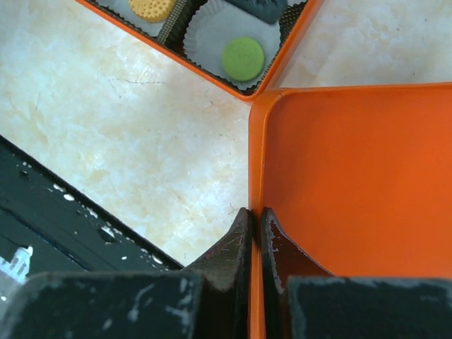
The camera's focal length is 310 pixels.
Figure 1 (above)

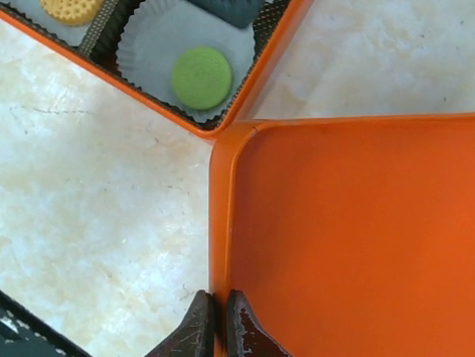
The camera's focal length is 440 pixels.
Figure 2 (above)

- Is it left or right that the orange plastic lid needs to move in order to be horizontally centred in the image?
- left
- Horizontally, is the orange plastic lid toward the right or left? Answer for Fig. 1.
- right
